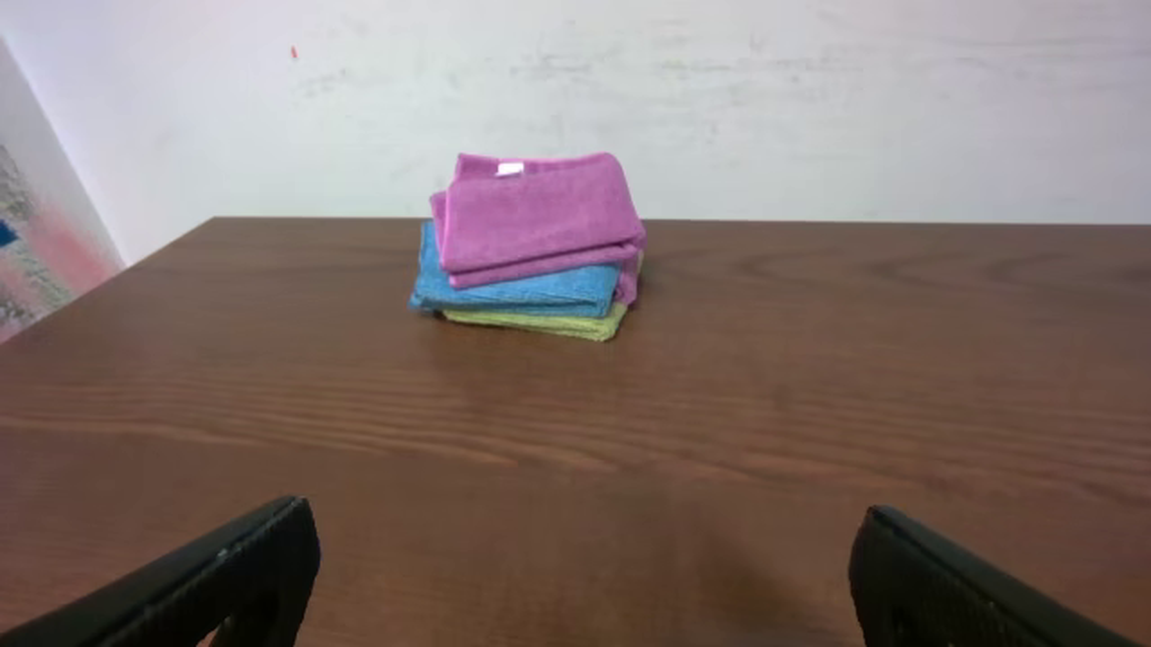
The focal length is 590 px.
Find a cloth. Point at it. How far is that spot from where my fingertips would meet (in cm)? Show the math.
Where the fingertips would meet: pixel (573, 531), depth ≈ 9.5 cm
Cloth: pixel (542, 221), depth ≈ 41.5 cm
Ahead = object depth − fingertip depth = 41.5 − 9.5 = 32.0 cm
Right of the fingertips ≈ -2.6 cm
Down from the fingertips ≈ -10.7 cm
Total distance = √(ahead² + right² + down²) = √(32.0² + (-2.6)² + (-10.7)²) = 33.8 cm
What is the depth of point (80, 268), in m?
0.741
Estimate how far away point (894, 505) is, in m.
0.293
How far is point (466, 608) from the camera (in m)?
0.261
